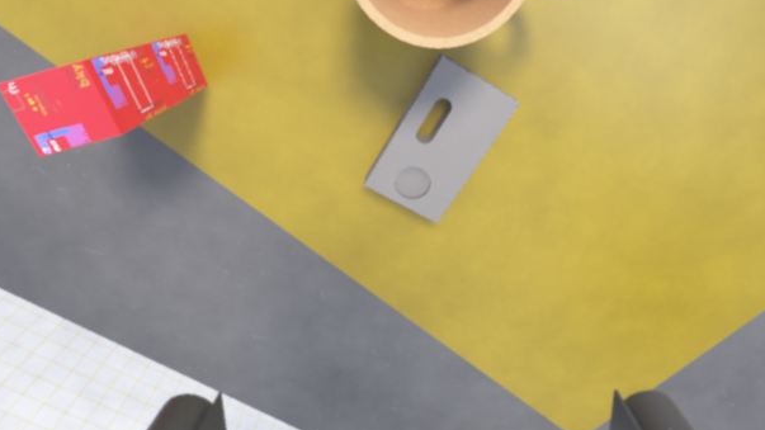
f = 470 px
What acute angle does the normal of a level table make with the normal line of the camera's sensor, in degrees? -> 28
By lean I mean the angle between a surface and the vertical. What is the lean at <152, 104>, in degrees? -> 0
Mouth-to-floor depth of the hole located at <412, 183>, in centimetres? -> 0.5
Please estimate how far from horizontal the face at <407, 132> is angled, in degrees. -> 0
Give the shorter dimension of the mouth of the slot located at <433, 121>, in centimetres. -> 1.3
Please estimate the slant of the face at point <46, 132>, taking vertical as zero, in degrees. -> 90
